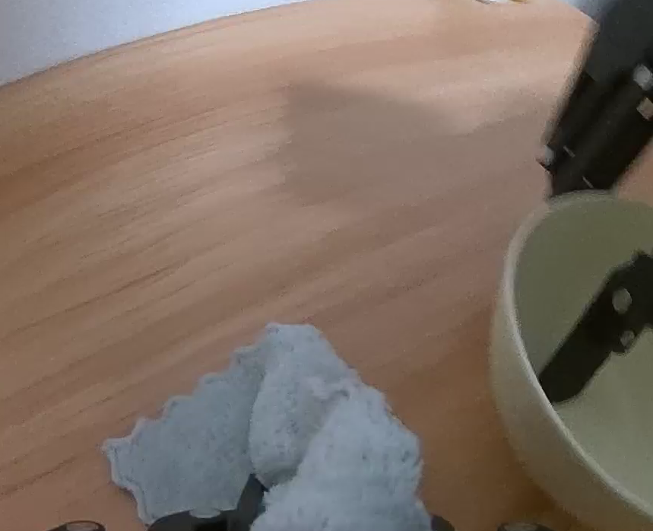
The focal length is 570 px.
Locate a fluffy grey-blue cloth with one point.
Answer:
(302,437)

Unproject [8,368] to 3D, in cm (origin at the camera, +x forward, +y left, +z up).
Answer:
(18.8, 11.9, -3.5)

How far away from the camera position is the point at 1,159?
26.0cm

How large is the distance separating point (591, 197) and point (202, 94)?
0.697ft

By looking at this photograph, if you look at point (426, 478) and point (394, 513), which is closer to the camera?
point (394, 513)

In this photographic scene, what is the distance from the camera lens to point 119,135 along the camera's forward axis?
27.7cm

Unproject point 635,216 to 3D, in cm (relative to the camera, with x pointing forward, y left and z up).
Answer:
(17.8, -10.7, 2.0)

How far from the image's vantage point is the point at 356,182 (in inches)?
10.60

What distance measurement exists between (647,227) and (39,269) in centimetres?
23.6

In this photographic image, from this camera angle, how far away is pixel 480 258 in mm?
247

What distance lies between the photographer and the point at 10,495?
0.157 m

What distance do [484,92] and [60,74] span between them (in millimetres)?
260

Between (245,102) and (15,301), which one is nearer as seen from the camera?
(15,301)

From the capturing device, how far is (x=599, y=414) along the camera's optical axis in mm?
187

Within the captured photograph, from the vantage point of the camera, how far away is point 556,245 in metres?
0.178

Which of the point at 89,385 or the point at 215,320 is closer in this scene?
the point at 89,385

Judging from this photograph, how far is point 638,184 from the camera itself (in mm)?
305

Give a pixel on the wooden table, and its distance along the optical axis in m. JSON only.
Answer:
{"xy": [73, 225], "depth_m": 0.235}

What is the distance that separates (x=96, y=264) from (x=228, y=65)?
6.36 inches
